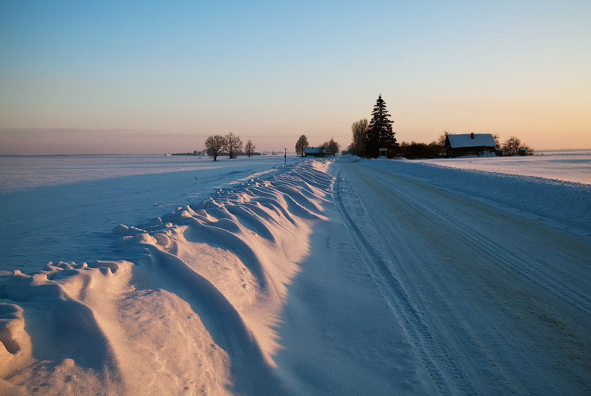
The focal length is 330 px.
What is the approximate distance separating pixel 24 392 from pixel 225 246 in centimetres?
311

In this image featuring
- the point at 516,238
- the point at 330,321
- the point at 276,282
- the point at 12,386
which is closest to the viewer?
the point at 12,386

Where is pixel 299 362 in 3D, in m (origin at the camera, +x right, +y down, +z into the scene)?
(0.04, 1.46, 2.98)

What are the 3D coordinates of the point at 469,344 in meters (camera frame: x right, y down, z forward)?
(1.63, 1.36, 3.06)

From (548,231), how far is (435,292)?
4375mm

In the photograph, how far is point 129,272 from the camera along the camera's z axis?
371 centimetres

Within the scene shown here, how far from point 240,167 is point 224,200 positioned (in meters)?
35.2

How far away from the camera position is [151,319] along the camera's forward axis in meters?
3.03

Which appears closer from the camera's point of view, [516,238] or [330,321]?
[330,321]

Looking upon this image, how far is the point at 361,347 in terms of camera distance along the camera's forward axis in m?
3.18

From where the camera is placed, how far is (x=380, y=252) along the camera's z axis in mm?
5620

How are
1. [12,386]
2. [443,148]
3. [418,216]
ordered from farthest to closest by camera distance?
[443,148], [418,216], [12,386]

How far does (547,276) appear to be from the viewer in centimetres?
439

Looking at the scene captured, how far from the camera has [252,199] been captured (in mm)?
8701

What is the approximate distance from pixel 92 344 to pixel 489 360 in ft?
10.5

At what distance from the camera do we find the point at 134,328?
2859 millimetres

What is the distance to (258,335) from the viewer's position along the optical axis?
320 centimetres

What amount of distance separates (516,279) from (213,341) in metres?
3.92

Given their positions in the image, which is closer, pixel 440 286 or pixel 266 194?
pixel 440 286

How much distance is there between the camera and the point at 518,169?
2456 centimetres

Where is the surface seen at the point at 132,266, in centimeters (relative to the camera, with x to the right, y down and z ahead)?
(-182, 77, 381)

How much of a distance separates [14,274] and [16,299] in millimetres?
391

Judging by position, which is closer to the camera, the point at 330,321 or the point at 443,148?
the point at 330,321
